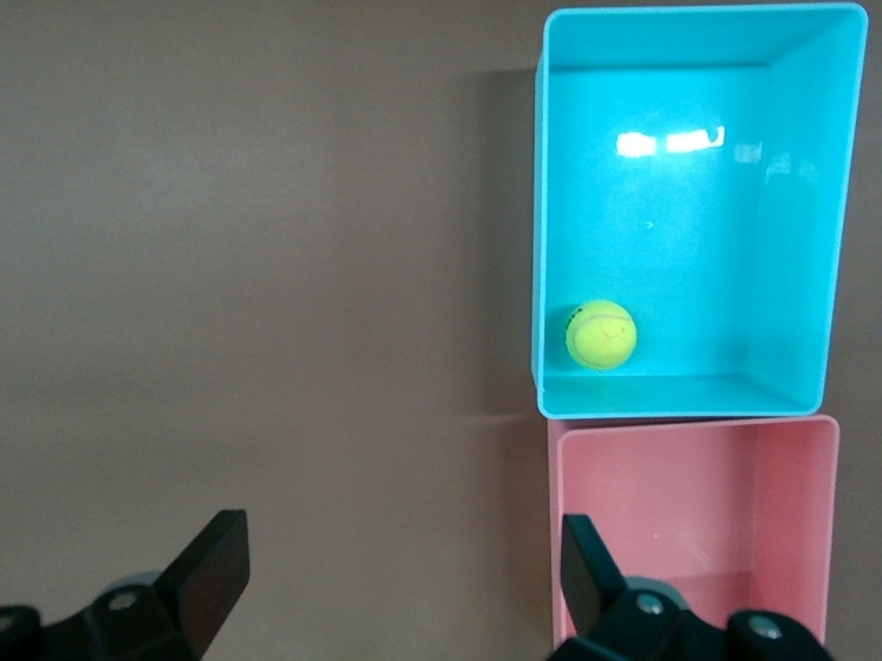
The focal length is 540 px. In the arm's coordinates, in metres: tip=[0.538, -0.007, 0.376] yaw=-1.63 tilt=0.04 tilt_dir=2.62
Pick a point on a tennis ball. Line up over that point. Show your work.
Tennis ball: pixel (601, 331)
Spot straight below the gripper: (436, 335)
Error right in the picture: about 0.150 m
Error up in the picture: about 0.012 m
Picture right, in the arm's axes = (cos(yaw), sin(yaw)) = (cos(-1.63), sin(-1.63)) = (-0.059, -0.998)
Picture up, in the arm's axes = (-sin(yaw), cos(yaw)) = (0.998, -0.059)
Move = error right * picture right + error up * picture up = 0.150 * (-0.059, -0.998) + 0.012 * (0.998, -0.059) = (0.003, -0.150) m
Target = tip + move = (0.538, -0.007) + (0.003, -0.150) = (0.541, -0.157) m
Length of the move = sqrt(0.003^2 + (-0.150)^2) = 0.150 m
Lined up before the move (within 0.02 m)? 0.150 >= 0.02, so no
